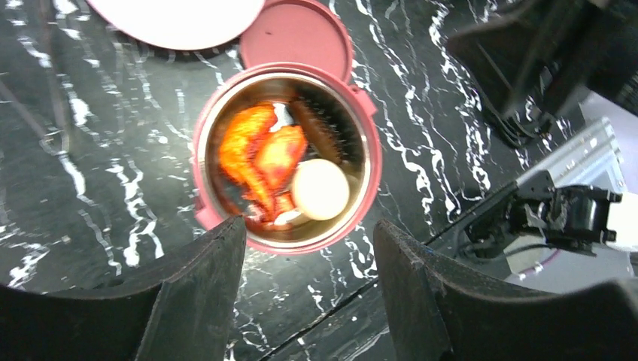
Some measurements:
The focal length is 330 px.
Looking from the bottom of the picture upward, is the maroon disc lid seen earlier than the egg @ (320,188)?
A: yes
B: no
Answer: B
With a depth crop keeping only points closer than some threshold, which of the egg @ (320,188) or the maroon disc lid could be kept while the other is removed?
A: the egg
B: the maroon disc lid
Answer: A
If the arm drove the camera straight at either of the maroon disc lid or the egg @ (320,188) at the same speed, which would leave less time to stop before impact?
A: the egg
B: the maroon disc lid
Answer: A
After applying np.flipud to the image, which would appear higher, the maroon disc lid or the egg @ (320,188)?
A: the egg
B: the maroon disc lid
Answer: A
